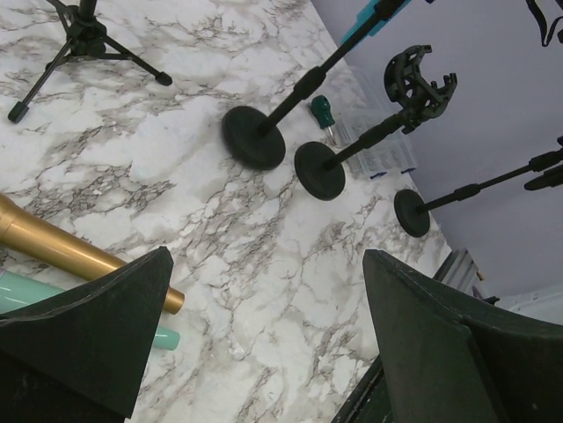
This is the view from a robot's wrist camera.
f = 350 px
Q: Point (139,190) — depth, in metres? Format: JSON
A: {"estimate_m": 0.408}
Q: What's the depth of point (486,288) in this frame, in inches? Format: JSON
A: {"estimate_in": 33.4}
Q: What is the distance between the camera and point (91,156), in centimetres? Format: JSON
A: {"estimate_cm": 38.7}
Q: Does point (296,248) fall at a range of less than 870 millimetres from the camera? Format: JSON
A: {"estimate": true}
